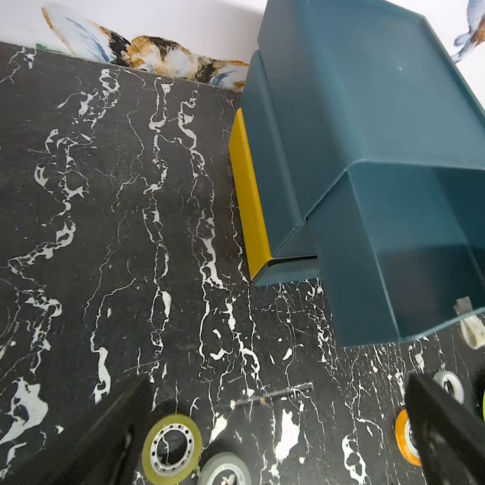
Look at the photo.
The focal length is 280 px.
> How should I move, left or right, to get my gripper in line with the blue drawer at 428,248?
right
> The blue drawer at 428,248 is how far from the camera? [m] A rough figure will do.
0.26
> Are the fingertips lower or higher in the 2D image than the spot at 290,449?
higher
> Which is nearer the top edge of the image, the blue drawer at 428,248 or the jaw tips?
the blue drawer at 428,248
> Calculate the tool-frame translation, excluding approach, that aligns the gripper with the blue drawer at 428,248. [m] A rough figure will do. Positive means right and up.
[0.14, -0.04]
